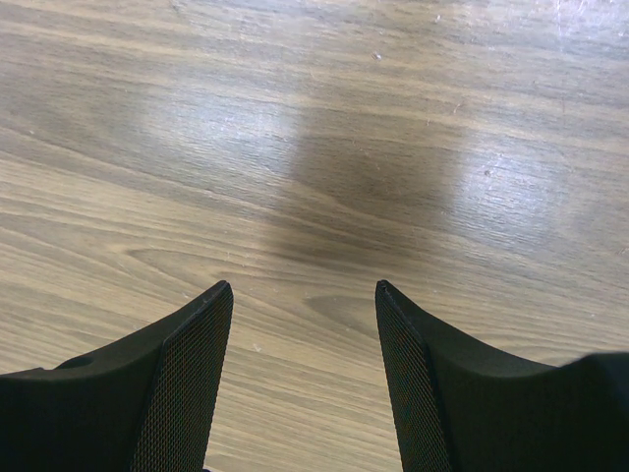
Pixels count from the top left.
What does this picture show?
Two black, finely textured gripper fingers reach in from the bottom corners over a bare brown wood-grain surface with some glare and small specks on it.
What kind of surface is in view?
It is a brown wood-grain surface, like a tabletop.
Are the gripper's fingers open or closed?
Open
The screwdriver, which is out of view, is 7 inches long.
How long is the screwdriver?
The screwdriver is 7 inches long.
Estimate the camera's range to the table @ <393, 98>. Give it in cm.
12.7
From the camera, how far is the spot at pixel <611, 375>, in cm?
3.3
How distant is the table @ <393, 98> from the spot at pixel <604, 446>, in cm?
11.3
